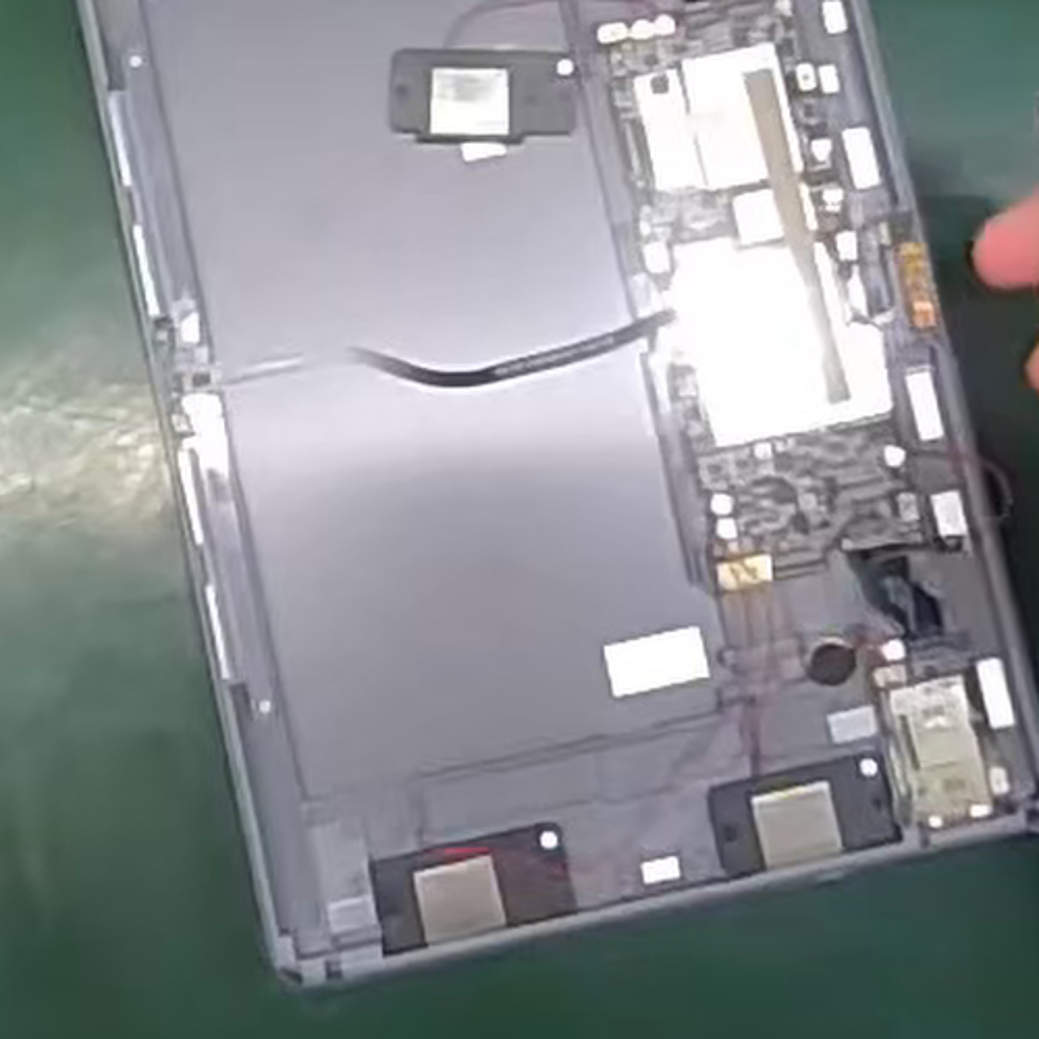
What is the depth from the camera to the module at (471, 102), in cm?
34.3
